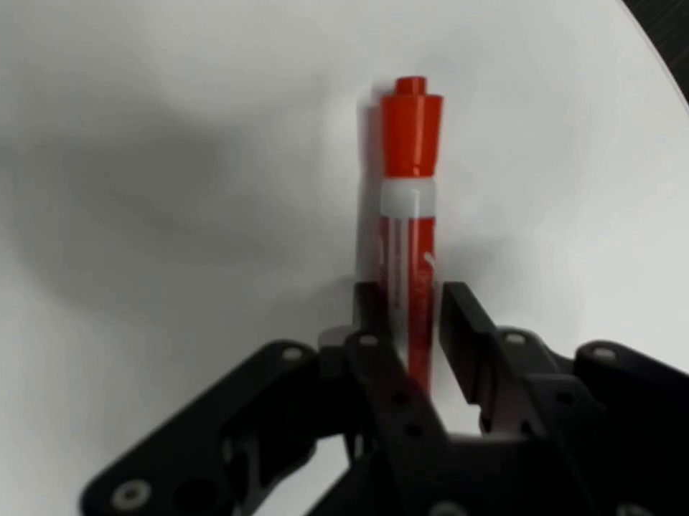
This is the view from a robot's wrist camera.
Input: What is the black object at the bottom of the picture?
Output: A robotic gripper.
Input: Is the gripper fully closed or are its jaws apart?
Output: The jaws of the gripper are apart.
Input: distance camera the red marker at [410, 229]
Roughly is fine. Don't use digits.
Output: One hundred fifty-five millimetres
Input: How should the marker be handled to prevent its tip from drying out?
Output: Keep the cap firmly on.
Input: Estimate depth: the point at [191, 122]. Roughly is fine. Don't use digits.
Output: One hundred forty-nine millimetres
